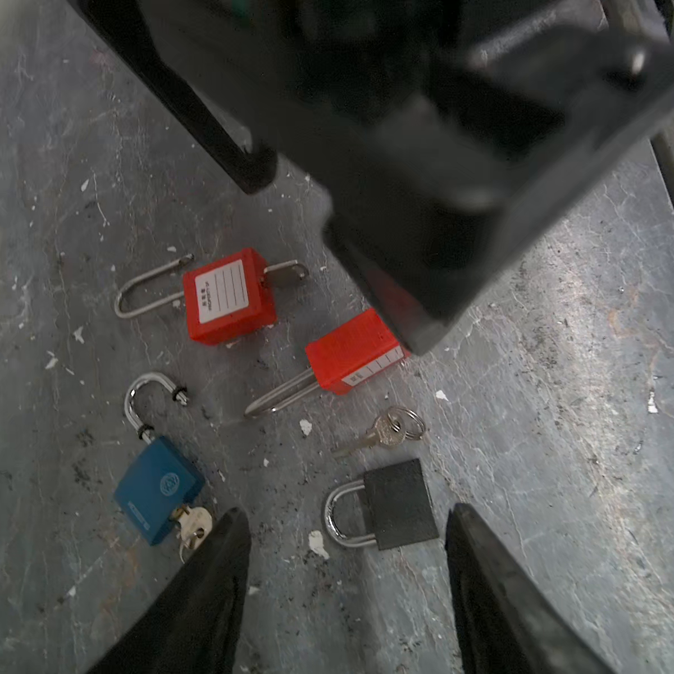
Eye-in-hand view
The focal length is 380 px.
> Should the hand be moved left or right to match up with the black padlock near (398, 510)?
Right.
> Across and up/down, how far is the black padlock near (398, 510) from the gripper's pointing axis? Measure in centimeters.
Right: 2.4 cm, then down: 5.8 cm.
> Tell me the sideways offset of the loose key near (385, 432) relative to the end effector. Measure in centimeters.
Right: 2.0 cm.
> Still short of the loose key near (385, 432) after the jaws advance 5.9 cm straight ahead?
Yep.
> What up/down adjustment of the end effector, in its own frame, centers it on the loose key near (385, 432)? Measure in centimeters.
Down: 4.3 cm.
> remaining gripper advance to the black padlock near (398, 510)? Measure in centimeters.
Approx. 5.3 cm.
